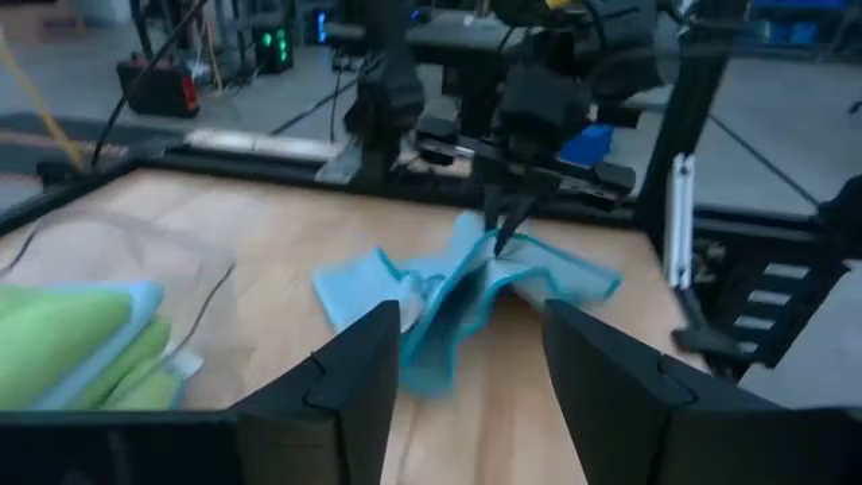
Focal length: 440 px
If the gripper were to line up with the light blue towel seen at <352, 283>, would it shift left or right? Easy: left.
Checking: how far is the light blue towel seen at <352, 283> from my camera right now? I'd say 42.8 cm.
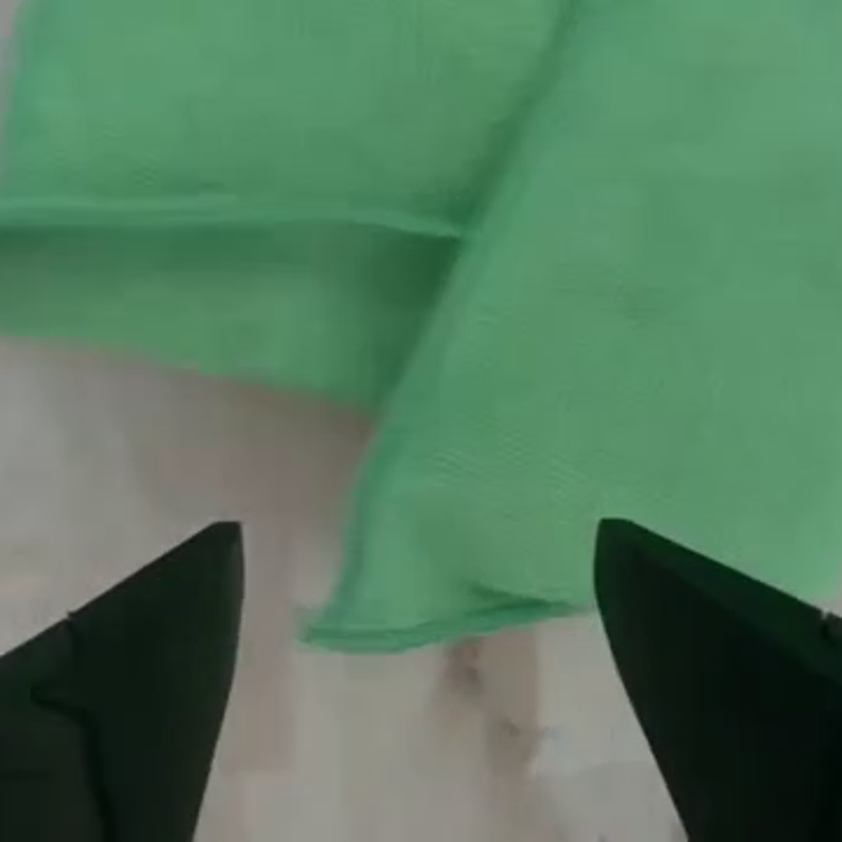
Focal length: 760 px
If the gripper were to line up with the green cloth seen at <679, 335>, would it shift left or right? Easy: right.
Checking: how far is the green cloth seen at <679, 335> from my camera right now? I'd say 14.8 cm.
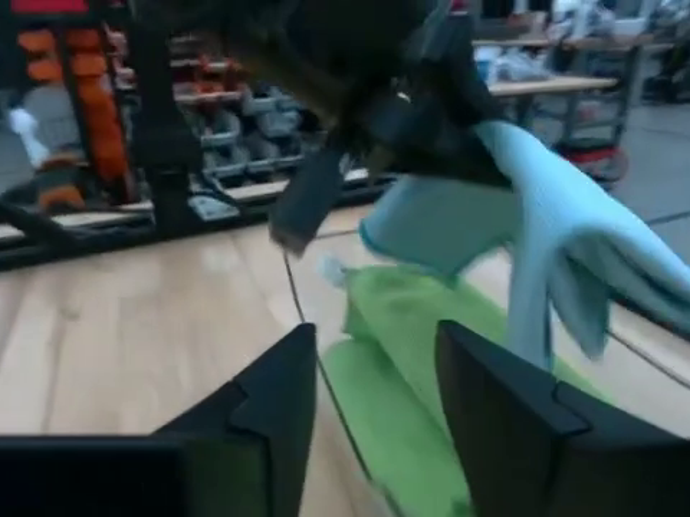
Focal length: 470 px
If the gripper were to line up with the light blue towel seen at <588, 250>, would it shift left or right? Easy: right.
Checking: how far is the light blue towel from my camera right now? I'd say 17.1 cm.
